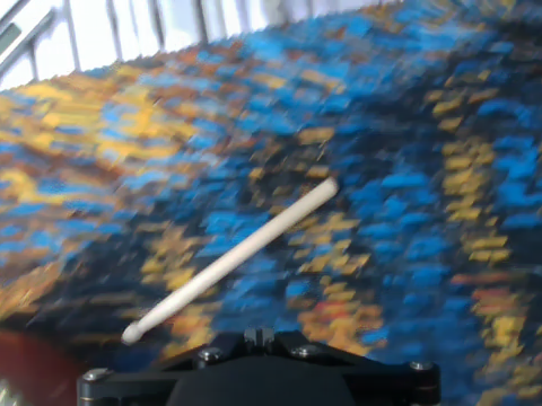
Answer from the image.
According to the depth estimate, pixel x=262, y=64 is 0.456 meters from the camera.
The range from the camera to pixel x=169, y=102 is 0.458 meters.
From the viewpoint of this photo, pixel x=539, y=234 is 0.447 meters away.
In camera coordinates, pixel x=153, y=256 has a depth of 0.456 meters.
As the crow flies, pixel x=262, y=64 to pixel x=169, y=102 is 0.090 meters.
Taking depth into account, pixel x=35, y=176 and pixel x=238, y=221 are 0.188 meters apart.
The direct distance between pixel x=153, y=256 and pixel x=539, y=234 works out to 0.339 meters.
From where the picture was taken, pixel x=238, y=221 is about 0.454 meters away.
